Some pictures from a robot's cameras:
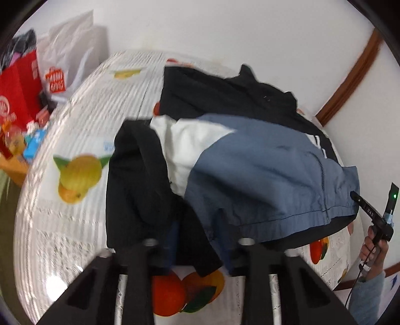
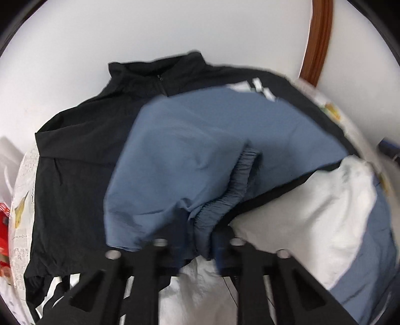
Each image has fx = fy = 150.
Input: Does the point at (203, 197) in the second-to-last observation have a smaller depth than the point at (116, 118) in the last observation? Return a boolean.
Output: True
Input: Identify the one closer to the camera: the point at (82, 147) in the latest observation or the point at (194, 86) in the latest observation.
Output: The point at (82, 147) in the latest observation.
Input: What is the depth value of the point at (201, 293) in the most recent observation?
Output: 0.092 metres.
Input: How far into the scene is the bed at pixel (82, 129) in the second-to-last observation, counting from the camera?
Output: 0.159 metres.
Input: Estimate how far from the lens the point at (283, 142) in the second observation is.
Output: 0.155 metres.
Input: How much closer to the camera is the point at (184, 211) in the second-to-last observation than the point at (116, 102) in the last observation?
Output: 0.116 metres.
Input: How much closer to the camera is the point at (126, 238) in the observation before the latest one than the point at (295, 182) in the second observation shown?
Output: 0.035 metres.
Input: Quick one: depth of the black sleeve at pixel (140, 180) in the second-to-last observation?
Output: 0.142 metres.
